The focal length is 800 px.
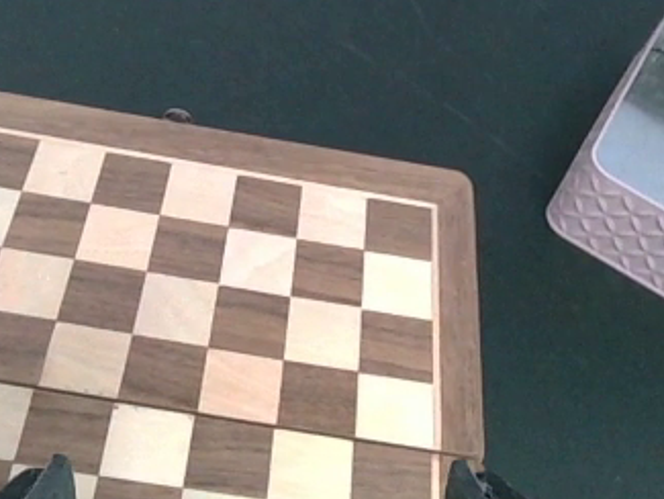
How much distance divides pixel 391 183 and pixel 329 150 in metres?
0.033

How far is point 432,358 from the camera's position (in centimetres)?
33.6

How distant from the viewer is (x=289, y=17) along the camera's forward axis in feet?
1.536

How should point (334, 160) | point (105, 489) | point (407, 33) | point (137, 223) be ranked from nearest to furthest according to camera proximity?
1. point (105, 489)
2. point (137, 223)
3. point (334, 160)
4. point (407, 33)

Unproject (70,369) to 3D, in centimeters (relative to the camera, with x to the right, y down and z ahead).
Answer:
(-10.0, 4.6, 30.0)

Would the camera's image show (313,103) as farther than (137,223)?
Yes

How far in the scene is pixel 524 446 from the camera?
35.0 cm

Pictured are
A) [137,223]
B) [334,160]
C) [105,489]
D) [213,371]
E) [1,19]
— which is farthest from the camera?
[1,19]

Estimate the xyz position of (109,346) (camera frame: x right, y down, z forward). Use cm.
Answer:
(-8.8, 3.8, 30.8)

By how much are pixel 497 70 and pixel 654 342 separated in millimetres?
180

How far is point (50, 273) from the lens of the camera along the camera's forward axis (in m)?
0.320

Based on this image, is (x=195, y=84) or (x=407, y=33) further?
(x=407, y=33)

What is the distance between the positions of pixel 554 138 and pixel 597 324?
0.381ft

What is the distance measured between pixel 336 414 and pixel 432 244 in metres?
0.096

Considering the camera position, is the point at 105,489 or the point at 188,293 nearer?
the point at 105,489

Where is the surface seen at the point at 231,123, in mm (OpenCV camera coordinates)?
(-53, -66, 414)

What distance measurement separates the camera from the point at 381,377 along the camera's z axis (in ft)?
1.069

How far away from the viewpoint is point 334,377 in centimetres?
32.2

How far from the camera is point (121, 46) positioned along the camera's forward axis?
1.408ft

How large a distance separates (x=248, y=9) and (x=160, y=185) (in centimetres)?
15.9

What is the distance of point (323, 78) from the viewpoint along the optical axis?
44.6 centimetres

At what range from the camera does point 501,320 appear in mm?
383
